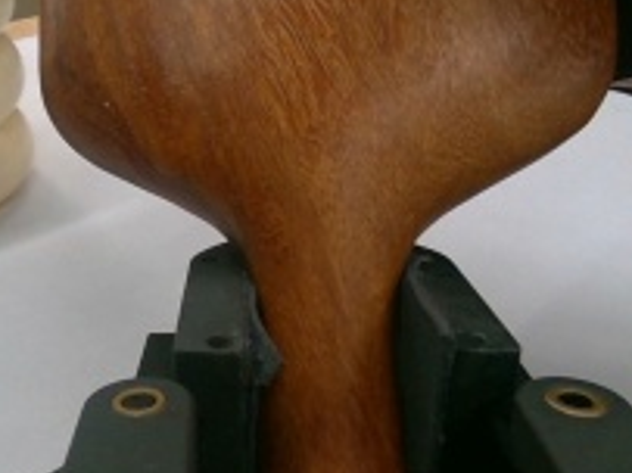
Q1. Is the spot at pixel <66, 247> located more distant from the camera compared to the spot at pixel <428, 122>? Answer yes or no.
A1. Yes

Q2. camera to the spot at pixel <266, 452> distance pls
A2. 0.077m from the camera.

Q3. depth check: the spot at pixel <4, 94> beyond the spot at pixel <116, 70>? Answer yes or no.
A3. Yes

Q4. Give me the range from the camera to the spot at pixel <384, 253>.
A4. Approximately 0.081m.

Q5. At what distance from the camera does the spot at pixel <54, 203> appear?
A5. It's about 0.294m away.

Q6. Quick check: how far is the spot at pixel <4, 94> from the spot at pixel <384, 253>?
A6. About 0.230m.

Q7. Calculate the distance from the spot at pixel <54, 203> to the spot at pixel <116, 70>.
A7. 0.233m or so.

